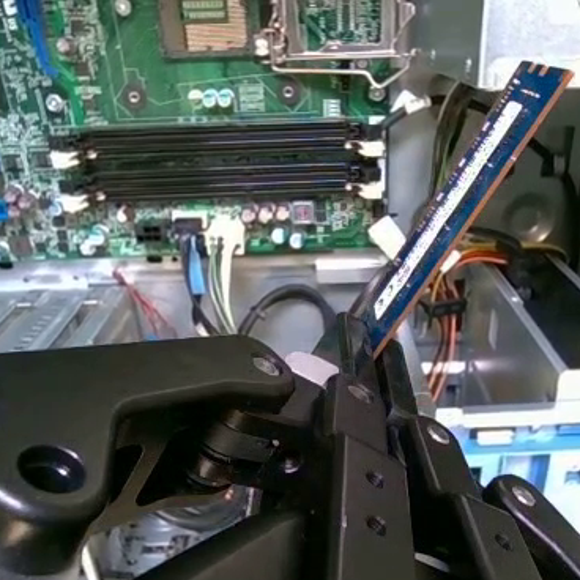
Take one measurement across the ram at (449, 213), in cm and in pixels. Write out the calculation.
Actual span ≈ 7.0 cm
Edge pixels: (367, 335), (549, 66)
Span in pixels = sqrt((549 - 367)^2 + (335 - 66)^2) = 325 px
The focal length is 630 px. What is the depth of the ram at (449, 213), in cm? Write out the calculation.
Distance = focal length * actual span / span in pixels = 630 * 7.0 / 325 = 13.6 cm
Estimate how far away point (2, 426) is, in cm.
6.9
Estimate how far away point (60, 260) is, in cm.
35.1
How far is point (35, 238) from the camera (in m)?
0.335
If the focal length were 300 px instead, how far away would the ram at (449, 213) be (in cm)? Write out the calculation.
Distance = focal length * actual span / span in pixels = 300 * 7.0 / 325 = 6.5 cm
